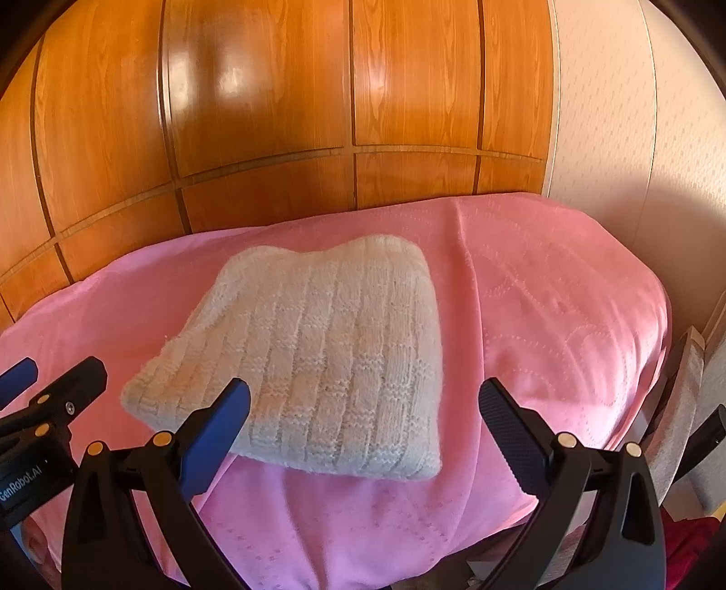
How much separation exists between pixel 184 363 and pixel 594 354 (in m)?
0.391

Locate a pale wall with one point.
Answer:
(635, 136)

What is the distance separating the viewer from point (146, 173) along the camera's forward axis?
37.6 cm

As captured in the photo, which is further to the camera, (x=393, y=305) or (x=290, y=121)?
(x=290, y=121)

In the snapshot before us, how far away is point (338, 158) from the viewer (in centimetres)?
50.7

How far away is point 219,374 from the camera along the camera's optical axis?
0.525ft

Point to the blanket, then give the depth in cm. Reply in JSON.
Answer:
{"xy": [567, 318], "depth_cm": 27.3}

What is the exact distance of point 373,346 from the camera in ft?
0.590

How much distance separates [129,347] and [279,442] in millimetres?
272

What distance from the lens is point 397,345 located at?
182 millimetres

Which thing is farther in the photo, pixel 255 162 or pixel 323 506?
pixel 255 162

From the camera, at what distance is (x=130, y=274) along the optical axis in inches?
15.00

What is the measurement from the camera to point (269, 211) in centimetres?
52.7

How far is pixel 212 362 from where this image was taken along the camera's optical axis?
16.8 centimetres

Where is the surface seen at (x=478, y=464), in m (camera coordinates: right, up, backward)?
(0.083, -0.115, -0.163)

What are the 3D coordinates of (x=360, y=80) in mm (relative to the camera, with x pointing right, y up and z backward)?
(-1, 423, -409)

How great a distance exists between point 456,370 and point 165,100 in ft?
2.042

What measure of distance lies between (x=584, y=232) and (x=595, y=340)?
367 mm

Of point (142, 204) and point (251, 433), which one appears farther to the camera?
point (142, 204)
